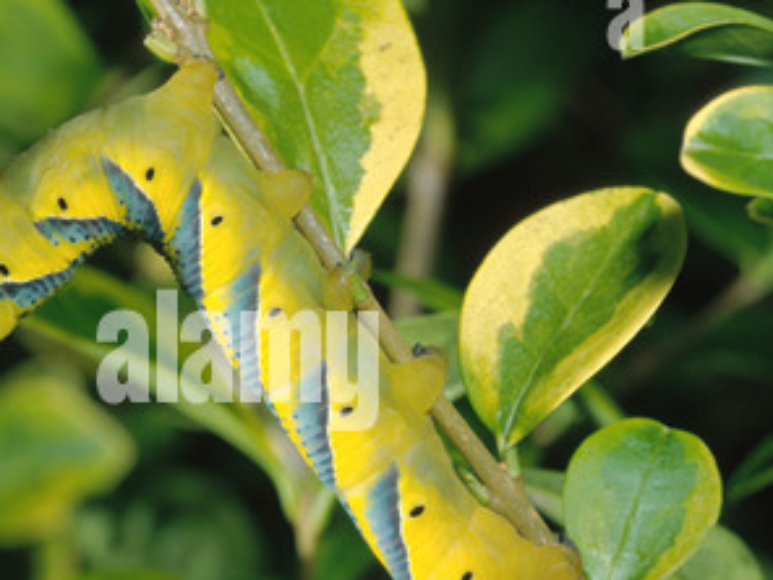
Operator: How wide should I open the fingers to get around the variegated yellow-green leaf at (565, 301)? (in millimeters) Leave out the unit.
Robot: 17
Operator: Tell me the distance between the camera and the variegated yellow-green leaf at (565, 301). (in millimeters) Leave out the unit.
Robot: 196
